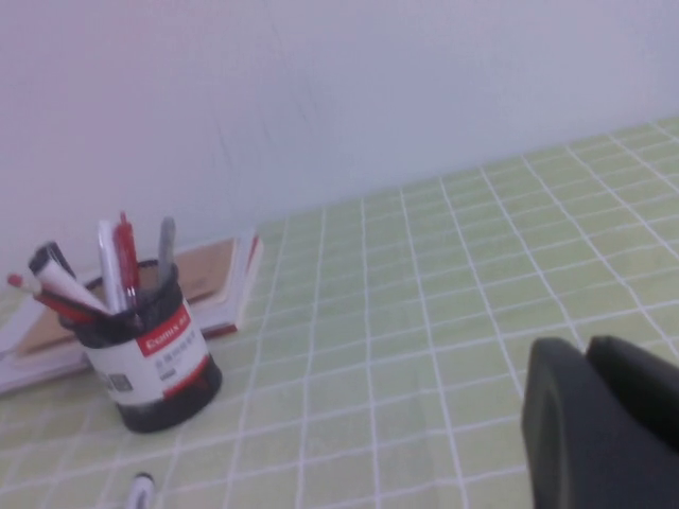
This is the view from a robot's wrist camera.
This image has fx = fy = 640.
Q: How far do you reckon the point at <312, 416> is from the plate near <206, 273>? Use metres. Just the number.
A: can't see any plate
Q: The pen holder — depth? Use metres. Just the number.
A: 0.453
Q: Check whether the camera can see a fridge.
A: no
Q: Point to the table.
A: <424, 319>
